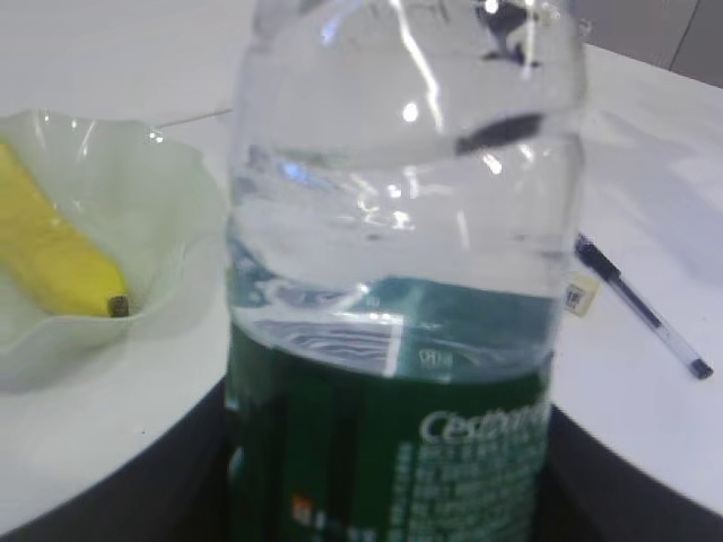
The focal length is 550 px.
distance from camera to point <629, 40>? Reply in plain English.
I'd estimate 161.9cm.
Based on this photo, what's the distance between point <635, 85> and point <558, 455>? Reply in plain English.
Somewhere around 70.4cm.
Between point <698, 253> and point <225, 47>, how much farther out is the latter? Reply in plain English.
I'd say 24.4cm.
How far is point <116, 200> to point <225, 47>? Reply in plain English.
It's about 35.1cm.
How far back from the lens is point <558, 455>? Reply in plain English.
Point <558, 455> sits about 8.1cm away.
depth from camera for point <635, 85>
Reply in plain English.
Approximately 67.4cm.
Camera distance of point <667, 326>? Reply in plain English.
Depth: 33.6cm.
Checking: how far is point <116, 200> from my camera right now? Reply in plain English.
Estimated at 36.2cm.
